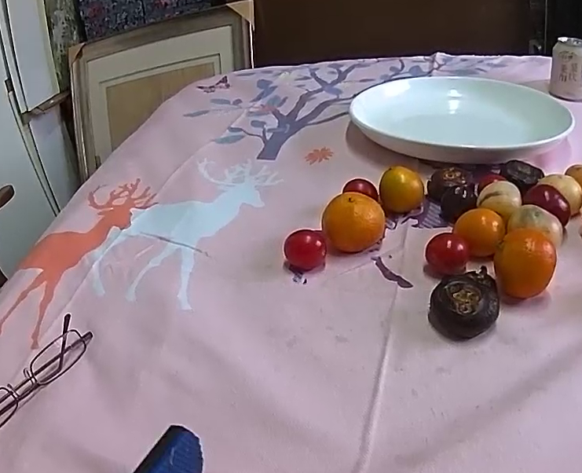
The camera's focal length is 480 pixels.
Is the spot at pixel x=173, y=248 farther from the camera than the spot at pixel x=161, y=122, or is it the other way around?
The spot at pixel x=161, y=122.

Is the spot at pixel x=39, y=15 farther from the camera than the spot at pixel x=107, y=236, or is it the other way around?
The spot at pixel x=39, y=15.

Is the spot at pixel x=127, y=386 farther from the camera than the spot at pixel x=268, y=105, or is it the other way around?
The spot at pixel x=268, y=105.

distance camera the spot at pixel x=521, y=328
26.7 centimetres.

